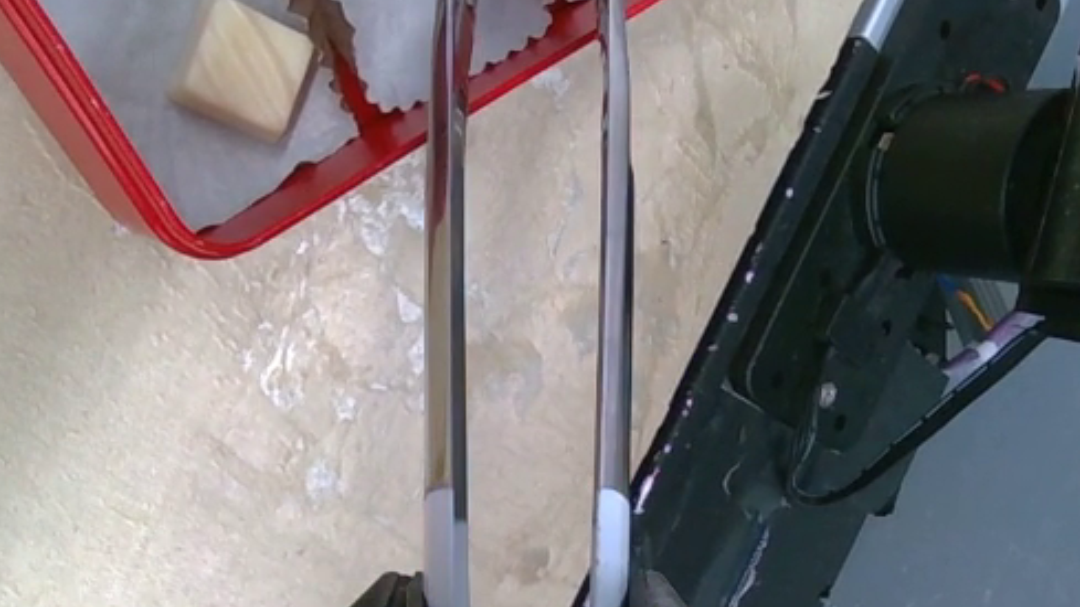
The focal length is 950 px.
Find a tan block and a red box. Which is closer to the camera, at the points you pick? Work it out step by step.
Tan block: pixel (244, 76), depth ≈ 21.1 cm
Red box: pixel (133, 182), depth ≈ 17.0 cm
Comparison: 17.0 < 21.1
Closer: red box
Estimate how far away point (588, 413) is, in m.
0.31
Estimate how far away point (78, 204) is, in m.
0.22
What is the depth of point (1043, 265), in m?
0.26
